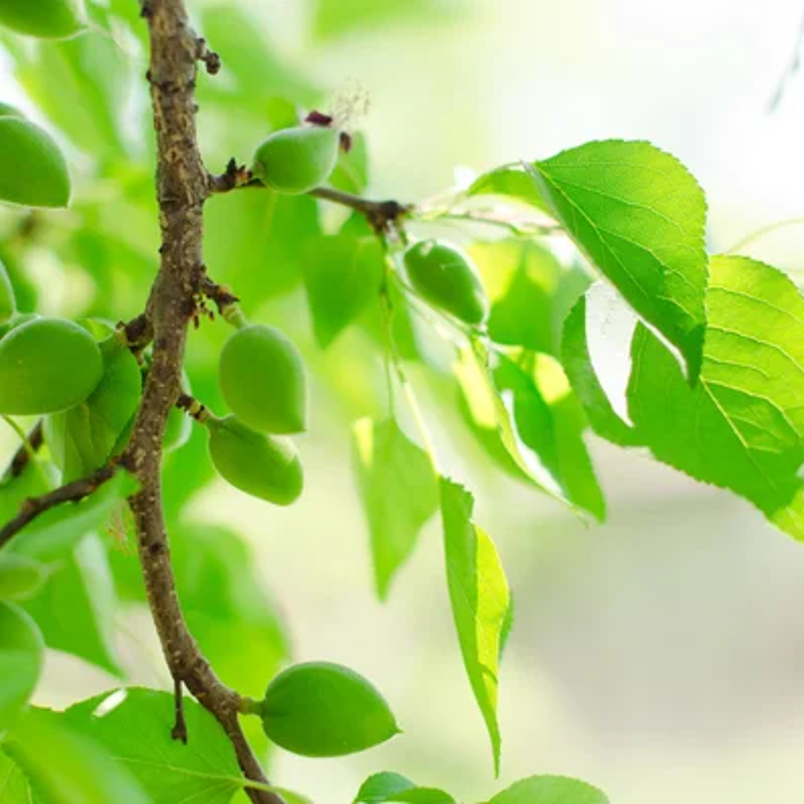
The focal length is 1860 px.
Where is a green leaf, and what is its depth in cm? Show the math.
Pixel: (474, 602)
Opposite edges: (458, 485), (497, 774)
Span in the image = √((497 − 458)² + (774 − 485)²) = 292 px
Actual span ≈ 6.2 cm
Depth = focal length × actual span ÷ span in the image = 1860 × 6.2 ÷ 292 = 39.5 cm
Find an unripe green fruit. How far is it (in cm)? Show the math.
Pixel: (325, 711)
Opposite edges: (262, 703), (395, 721)
Span in the image = √((395 − 262)² + (721 − 703)²) = 134 px
Actual span ≈ 2.7 cm
Depth = focal length × actual span ÷ span in the image = 1860 × 2.7 ÷ 134 = 37.5 cm
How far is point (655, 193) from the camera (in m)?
0.389
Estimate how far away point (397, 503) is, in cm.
49.5
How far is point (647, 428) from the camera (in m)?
0.418
